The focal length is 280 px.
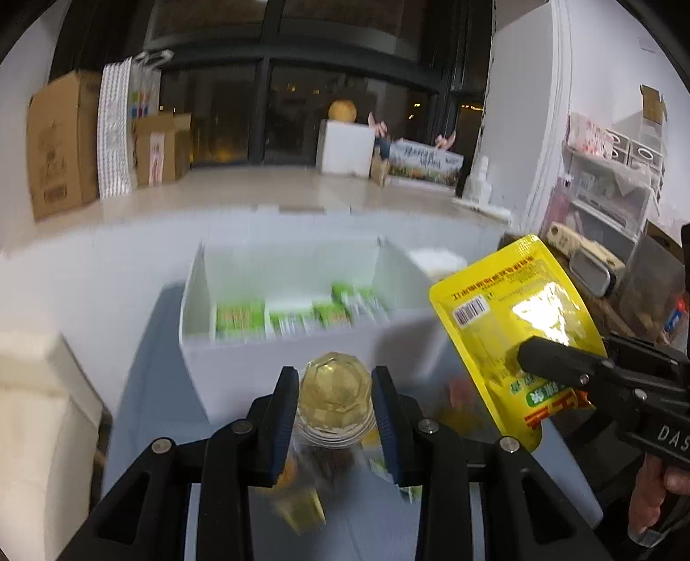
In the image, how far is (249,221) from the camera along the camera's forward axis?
473mm

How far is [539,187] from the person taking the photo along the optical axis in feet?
2.09

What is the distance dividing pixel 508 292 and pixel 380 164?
75.1cm

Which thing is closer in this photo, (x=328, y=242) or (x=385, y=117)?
(x=328, y=242)

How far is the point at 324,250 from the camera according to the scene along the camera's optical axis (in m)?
0.42

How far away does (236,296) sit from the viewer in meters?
0.40

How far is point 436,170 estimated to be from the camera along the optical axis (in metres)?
0.86

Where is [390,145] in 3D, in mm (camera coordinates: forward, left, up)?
(770, -142, 416)

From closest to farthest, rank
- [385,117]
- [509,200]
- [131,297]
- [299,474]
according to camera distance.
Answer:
[299,474] < [131,297] < [509,200] < [385,117]

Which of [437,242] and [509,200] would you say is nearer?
[437,242]

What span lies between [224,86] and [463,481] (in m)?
1.09

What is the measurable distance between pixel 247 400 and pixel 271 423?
0.19 metres

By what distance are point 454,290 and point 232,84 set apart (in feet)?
3.32

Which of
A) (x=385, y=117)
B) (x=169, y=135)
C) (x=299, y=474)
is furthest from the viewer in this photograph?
(x=385, y=117)

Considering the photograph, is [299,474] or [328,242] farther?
[328,242]

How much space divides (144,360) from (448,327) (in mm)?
365

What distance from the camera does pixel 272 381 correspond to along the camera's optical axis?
0.783 ft

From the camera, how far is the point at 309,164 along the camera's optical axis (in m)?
0.97

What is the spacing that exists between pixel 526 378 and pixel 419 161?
2.790ft

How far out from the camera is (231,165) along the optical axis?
0.87 metres

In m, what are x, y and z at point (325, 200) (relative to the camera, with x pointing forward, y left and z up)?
(0.563, 0.040, 0.168)

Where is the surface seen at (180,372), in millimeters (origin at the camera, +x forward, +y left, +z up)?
(285, 206, -112)

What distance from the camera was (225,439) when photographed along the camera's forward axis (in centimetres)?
6.7
